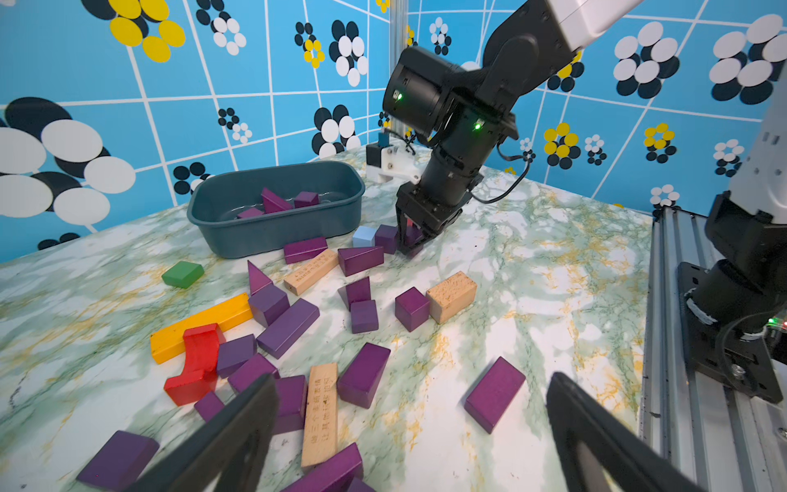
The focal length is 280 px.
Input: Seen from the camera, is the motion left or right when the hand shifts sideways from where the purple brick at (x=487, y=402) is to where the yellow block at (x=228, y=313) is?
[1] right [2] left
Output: 2
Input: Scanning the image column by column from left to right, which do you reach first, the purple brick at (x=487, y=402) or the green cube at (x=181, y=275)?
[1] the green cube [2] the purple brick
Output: 1
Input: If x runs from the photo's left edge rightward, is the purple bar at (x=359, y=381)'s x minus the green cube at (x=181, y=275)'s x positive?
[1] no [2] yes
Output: 2
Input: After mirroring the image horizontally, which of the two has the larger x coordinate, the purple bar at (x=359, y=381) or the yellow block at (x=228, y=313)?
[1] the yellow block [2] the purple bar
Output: 1
